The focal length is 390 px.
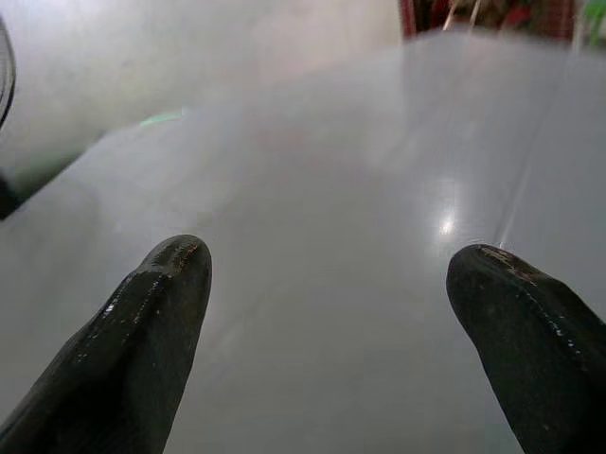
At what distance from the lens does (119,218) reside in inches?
14.43

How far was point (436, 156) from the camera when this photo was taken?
11.79 inches

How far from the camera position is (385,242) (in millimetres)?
224

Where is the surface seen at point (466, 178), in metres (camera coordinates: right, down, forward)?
(0.109, -0.033, 0.260)

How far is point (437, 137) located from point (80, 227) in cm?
34.4

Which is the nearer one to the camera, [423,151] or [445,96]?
[423,151]

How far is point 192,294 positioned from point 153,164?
44.2 cm

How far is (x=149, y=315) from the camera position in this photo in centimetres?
6.6

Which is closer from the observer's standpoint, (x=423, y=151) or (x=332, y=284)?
(x=332, y=284)

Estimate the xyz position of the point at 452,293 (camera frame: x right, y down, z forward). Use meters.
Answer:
(0.039, 0.018, 0.103)

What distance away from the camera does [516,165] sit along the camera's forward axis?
0.26m

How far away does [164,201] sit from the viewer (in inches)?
14.52

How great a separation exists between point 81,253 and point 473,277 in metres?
0.33

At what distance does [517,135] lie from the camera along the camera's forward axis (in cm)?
29.4

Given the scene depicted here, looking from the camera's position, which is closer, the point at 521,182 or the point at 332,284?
the point at 332,284

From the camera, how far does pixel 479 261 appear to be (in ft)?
0.30

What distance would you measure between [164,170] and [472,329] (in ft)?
1.39

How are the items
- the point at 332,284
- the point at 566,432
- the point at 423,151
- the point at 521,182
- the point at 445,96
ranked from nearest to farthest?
the point at 566,432, the point at 332,284, the point at 521,182, the point at 423,151, the point at 445,96

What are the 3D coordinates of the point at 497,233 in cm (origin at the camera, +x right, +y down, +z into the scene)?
(10.3, 0.3, 20.6)

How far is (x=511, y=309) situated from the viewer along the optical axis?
76 millimetres

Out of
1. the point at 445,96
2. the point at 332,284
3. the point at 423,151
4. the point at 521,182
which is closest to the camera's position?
the point at 332,284

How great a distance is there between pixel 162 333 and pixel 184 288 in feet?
0.05
